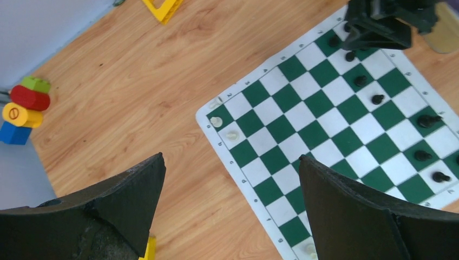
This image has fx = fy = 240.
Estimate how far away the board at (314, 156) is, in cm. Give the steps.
Physical size: about 33.3 cm
Endpoints: (247, 199), (429, 84)
Size in pixels = sqrt((429 - 247)^2 + (199 - 84)^2) = 215 px
Distance = focal length * physical size / size in pixels = 240 * 33.3 / 215 = 37.2 cm
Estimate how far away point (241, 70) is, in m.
0.412
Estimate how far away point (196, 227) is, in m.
0.402
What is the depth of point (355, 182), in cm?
9.9
